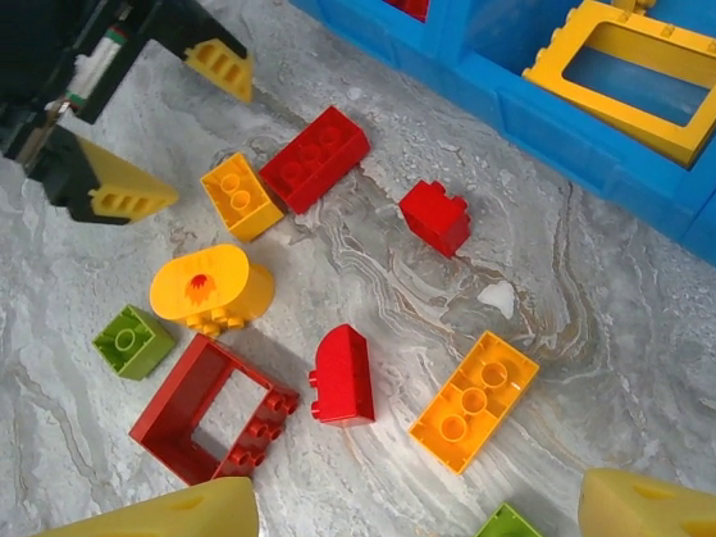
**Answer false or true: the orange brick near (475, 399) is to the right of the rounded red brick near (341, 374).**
true

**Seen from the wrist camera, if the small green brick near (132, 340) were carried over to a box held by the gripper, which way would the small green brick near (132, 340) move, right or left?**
right

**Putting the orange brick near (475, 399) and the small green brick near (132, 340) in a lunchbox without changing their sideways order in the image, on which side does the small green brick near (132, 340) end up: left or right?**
left

